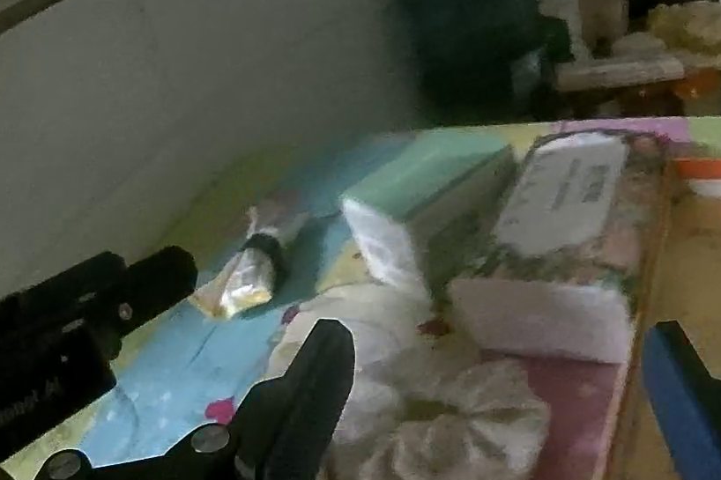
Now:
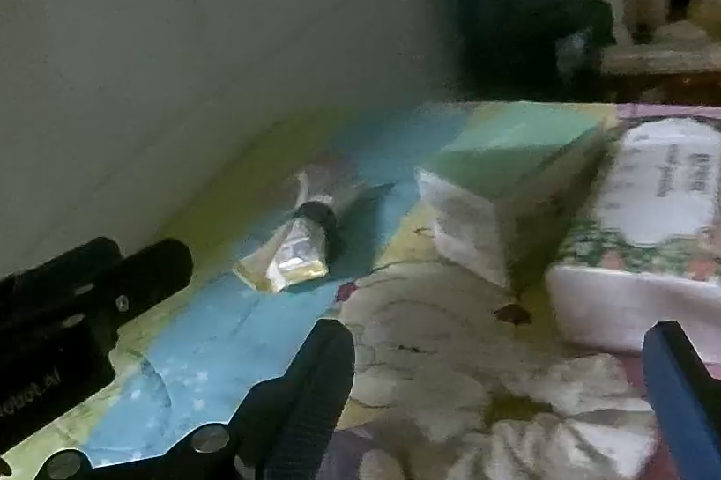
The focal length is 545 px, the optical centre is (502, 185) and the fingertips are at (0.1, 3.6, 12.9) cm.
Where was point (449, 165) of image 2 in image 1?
[369, 192]
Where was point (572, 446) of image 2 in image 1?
[470, 443]
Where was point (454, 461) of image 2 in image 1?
[367, 458]
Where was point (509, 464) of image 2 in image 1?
[412, 459]
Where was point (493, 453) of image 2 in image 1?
[398, 450]
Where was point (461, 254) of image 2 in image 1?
[388, 274]
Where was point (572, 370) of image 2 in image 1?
[475, 374]
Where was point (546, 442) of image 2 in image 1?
[445, 440]
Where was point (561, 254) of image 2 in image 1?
[461, 269]
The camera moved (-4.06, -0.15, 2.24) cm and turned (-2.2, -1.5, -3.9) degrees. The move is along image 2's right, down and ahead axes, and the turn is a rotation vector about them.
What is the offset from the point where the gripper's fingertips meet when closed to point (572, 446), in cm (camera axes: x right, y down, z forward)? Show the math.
Match in image 1: (470, 443)
Lens distortion: too large to triangulate
Depth: about 18.4 cm
Right of the camera: about 2.6 cm
Down from the camera: about 9.7 cm
Offset = (right, down, depth) - fingertips = (2.6, 9.7, 18.4) - (0.1, 3.6, 12.9) = (2.5, 6.1, 5.5) cm
Between the fingers? no
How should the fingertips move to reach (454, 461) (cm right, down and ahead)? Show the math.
Match in image 1: (367, 458)
Lens distortion: too large to triangulate
Depth: about 18.8 cm
Right of the camera: about -1.8 cm
Down from the camera: about 10.5 cm
Offset = (right, down, depth) - fingertips = (-1.8, 10.5, 18.8) - (0.1, 3.6, 12.9) = (-1.9, 6.9, 5.9) cm
Between the fingers? no
